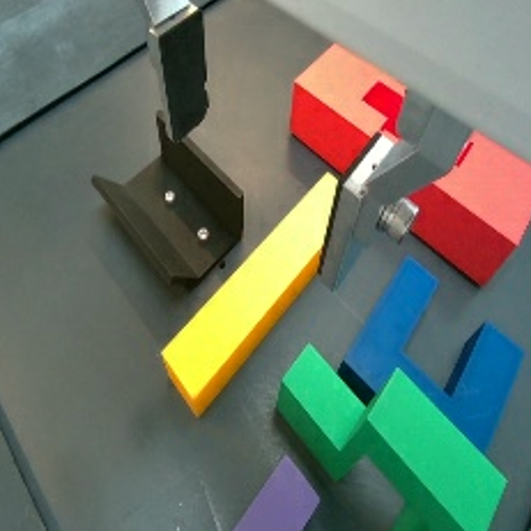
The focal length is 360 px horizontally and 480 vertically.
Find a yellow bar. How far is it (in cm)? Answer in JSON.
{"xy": [208, 352], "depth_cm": 26.5}
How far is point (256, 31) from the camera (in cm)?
51.2
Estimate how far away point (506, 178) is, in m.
0.318
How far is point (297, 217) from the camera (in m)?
0.320
